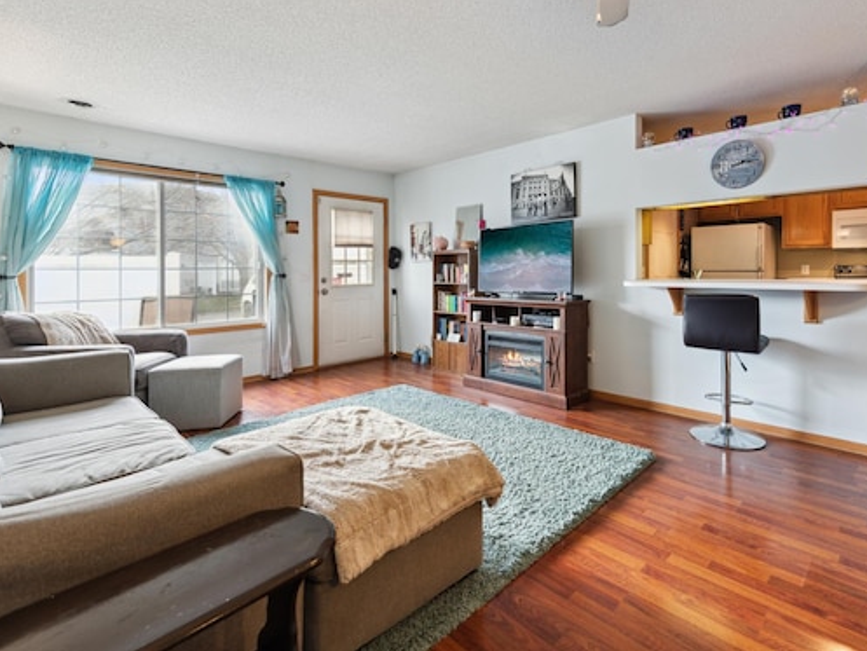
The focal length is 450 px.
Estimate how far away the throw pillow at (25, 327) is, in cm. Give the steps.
Endpoints: (0, 316), (45, 344)
True size ≈ 34.3 cm
Size in pixels = √((45 - 0)² + (344 - 316)²) = 53 px
Distance from the camera = focal length · true size / size in pixels = 450 · 34.3 / 53 = 291.2 cm
